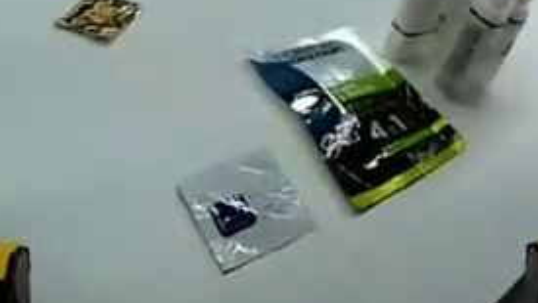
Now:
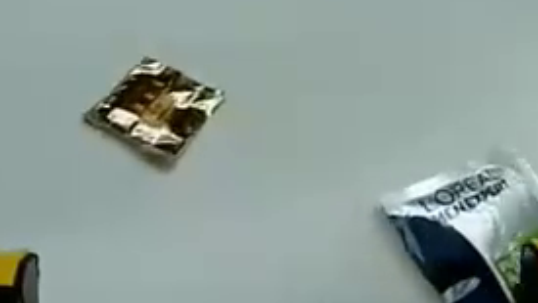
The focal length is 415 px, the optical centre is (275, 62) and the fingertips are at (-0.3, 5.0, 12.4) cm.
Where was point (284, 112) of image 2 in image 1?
[185, 15]
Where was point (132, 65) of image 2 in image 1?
out of view
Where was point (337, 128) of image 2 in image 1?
[221, 22]
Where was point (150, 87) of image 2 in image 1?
[97, 5]
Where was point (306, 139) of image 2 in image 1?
[199, 28]
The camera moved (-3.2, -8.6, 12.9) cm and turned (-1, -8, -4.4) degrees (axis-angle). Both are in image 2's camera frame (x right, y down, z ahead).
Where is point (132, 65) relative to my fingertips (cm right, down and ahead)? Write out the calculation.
Match in image 1: out of view, so can't triangulate
Estimated depth ≈ 26.4 cm
Right of the camera ≈ -9.5 cm
Down from the camera ≈ 0.2 cm
From the fingertips = (right, down, depth) − fingertips = (-9.5, 0.2, 26.4) − (-0.3, 5.0, 12.4) = (-9.2, -4.8, 14.0) cm
Between the fingers? no
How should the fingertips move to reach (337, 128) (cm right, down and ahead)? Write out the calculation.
Match in image 1: (221, 22)
Lens distortion: small
Corrected for the turn = (221, 22) rotated by (1, 8, 4.4) degrees = (283, 13)
Disparity in y = 13 − 128 = -115 px
Pixels from centre = 13 − 62 = -49 px
Depth = (focal length × move down − pixels from centre × move ahead) ÷ disparity = (415 × (-8.6) − (-49) × 12.9) ÷ (-115) = (-3569 − (-632.1)) ÷ (-115) = -2936.9 ÷ (-115) = 25.5 cm
Right of the camera = (x − centre x) × depth ÷ focal length = (337 − 275) × 25.5 ÷ 415 = 3.8 cm
Down from the camera = (y − centre y) × depth ÷ focal length = (128 − 62) × 25.5 ÷ 415 = 4.1 cm
From the fingertips = (right, down, depth) − fingertips = (3.8, 4.1, 25.5) − (-0.3, 5.0, 12.4) = (4.1, -0.9, 13.1) cm
Between the fingers? no
